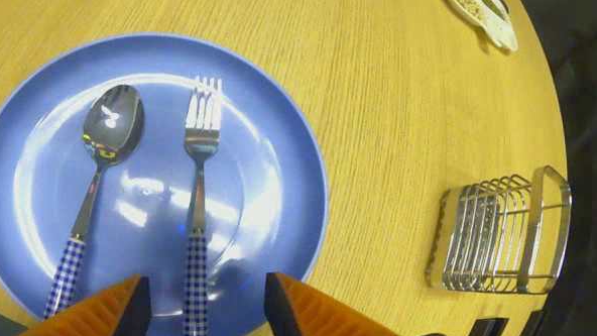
Query: At what distance from the camera does the blue plate located at (32, 176) appear in centimeters? Tell me briefly.
Result: 14.5 cm, roughly.
Query: Give me the depth of the fork located at (199, 197). (in centimeters) Tell me briefly.
Result: Looks like 18.2 cm.
Query: How far is the spoon located at (104, 157) from where the picture was taken in centimeters? Tell me briefly.
Result: 16.2 cm from the camera.
Query: Find which of the spot at (180, 145) and the spot at (452, 165) lies farther from the camera. Tell me briefly.
Result: The spot at (452, 165), I'd say.
Query: Give me the depth of the spot at (97, 324). (in centimeters) Tell me briefly.
Result: Maybe 8.9 cm.
Query: distance from camera to the spot at (80, 155) in centimeters? Tell me briefly.
Result: It's 16.2 cm away.
Query: Given the spot at (336, 81) and the spot at (311, 161), return the one closer to the camera. Tell me briefly.
Result: The spot at (311, 161) is closer to the camera.
